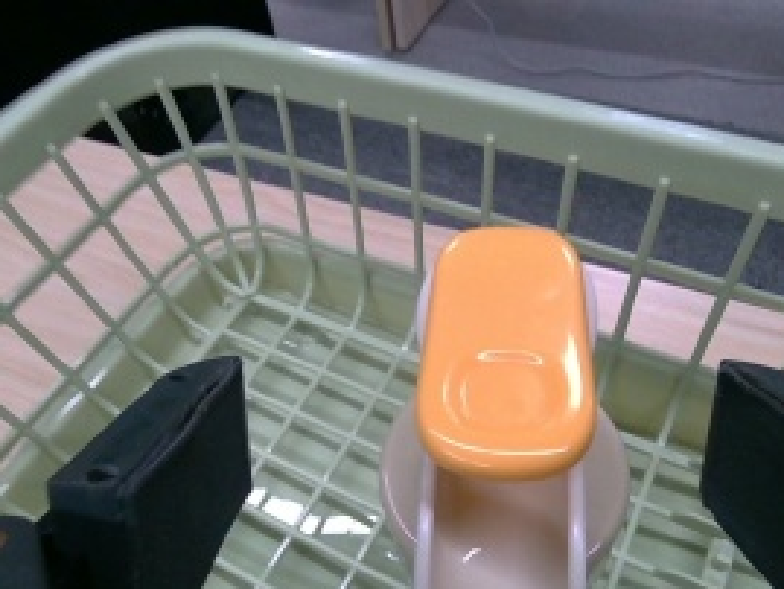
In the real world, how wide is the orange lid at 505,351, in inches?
1 inch
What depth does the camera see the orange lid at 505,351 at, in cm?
9 centimeters
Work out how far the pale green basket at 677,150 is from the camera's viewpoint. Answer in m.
0.19 meters
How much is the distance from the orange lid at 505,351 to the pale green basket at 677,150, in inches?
5 inches
